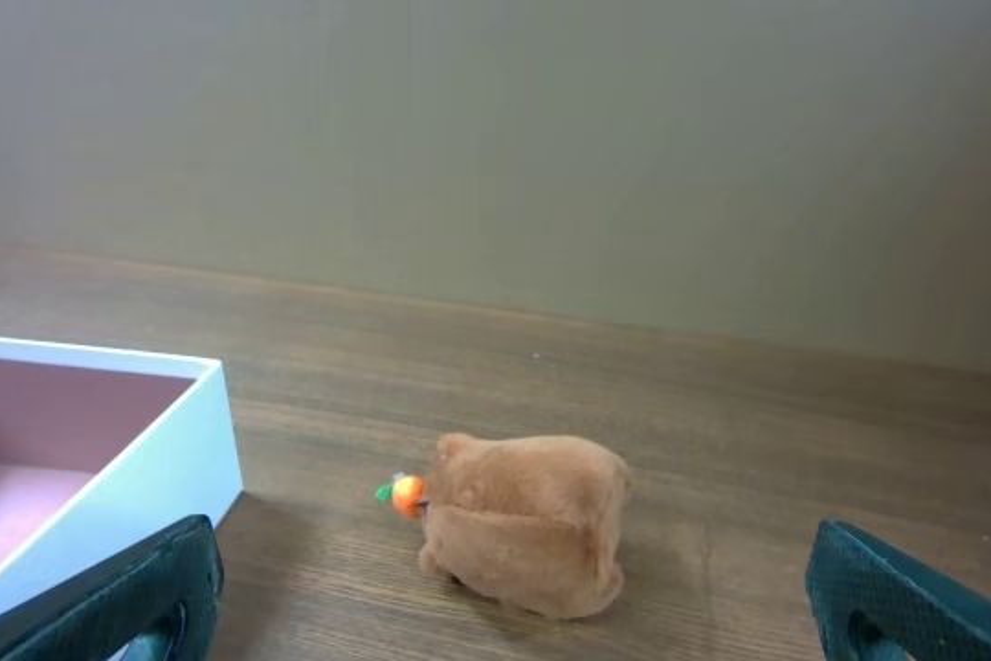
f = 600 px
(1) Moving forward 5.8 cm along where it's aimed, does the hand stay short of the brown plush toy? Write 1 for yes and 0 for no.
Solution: 1
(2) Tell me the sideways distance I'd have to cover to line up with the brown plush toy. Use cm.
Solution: right: 0.2 cm
